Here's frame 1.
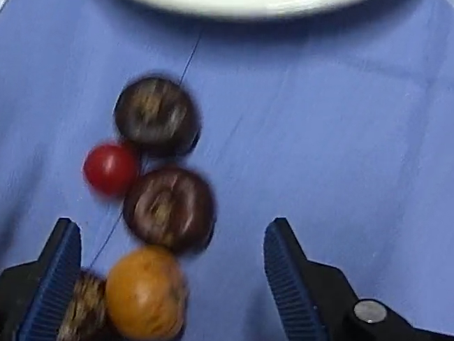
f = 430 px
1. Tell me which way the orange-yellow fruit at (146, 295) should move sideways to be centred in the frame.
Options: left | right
right
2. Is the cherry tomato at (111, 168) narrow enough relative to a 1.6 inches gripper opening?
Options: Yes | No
Yes
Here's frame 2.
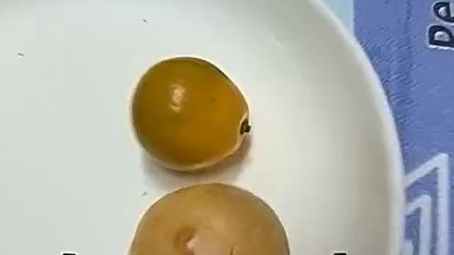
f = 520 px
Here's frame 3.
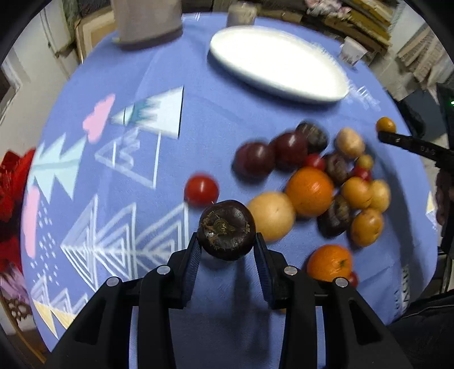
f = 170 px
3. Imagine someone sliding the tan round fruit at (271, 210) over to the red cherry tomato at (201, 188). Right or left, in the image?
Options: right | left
left
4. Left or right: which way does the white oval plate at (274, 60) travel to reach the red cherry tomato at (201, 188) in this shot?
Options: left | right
left
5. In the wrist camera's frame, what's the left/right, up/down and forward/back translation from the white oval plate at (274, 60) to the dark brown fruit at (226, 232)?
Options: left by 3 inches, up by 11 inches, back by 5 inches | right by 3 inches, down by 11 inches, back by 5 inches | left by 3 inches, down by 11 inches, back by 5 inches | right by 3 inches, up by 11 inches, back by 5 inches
left by 3 inches, down by 11 inches, back by 5 inches
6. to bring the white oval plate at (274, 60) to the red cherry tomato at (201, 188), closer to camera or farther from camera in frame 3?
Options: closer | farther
closer
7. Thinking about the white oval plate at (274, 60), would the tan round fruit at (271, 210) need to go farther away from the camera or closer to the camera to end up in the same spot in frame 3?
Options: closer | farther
farther
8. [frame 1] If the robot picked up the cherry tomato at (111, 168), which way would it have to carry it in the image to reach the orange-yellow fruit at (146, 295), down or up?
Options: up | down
down
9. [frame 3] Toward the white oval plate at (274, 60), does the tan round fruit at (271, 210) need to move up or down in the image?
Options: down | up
up
